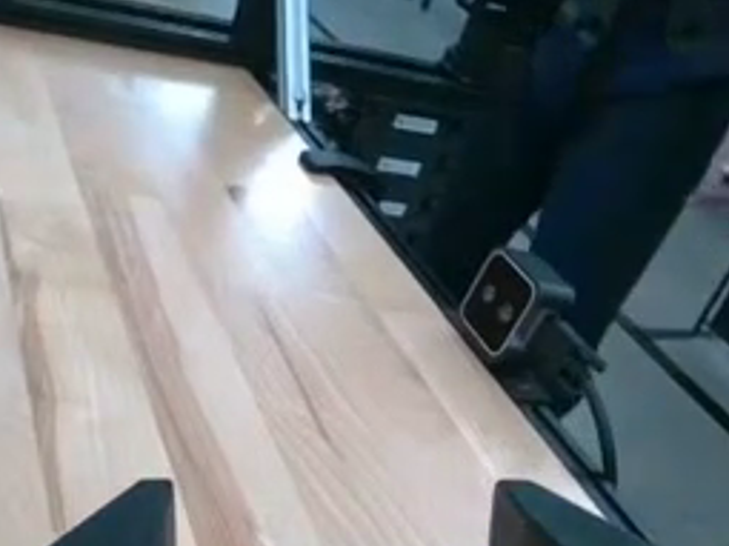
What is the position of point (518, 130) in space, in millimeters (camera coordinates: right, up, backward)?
(153, 144, -989)

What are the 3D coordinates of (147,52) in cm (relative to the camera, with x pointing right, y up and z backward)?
(-18.0, 17.9, -76.4)

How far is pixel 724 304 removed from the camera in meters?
3.044

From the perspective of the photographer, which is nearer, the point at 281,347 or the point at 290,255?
the point at 281,347

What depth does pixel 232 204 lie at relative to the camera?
0.553 metres

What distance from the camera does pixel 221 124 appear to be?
667 mm

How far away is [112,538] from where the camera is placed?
8.4 centimetres

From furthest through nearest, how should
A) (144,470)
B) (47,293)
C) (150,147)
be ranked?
(150,147) → (47,293) → (144,470)

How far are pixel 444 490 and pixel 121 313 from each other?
163 mm

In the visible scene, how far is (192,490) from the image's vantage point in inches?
12.88

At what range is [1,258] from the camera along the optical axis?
0.419 m

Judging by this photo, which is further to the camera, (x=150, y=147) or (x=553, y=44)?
(x=553, y=44)

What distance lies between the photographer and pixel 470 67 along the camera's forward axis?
3.090 feet

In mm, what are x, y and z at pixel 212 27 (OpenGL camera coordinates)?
(-134, 212, -818)

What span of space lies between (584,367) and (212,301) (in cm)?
17.8

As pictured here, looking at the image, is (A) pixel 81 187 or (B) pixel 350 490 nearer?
(B) pixel 350 490

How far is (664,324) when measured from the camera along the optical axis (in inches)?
115.72

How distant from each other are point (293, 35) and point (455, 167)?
0.820 ft

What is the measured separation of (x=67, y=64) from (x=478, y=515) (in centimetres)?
47.6

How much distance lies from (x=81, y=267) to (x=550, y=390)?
23.1 cm

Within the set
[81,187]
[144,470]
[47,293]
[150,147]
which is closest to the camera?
[144,470]

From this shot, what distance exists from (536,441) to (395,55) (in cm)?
56.5

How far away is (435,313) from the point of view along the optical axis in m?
0.508
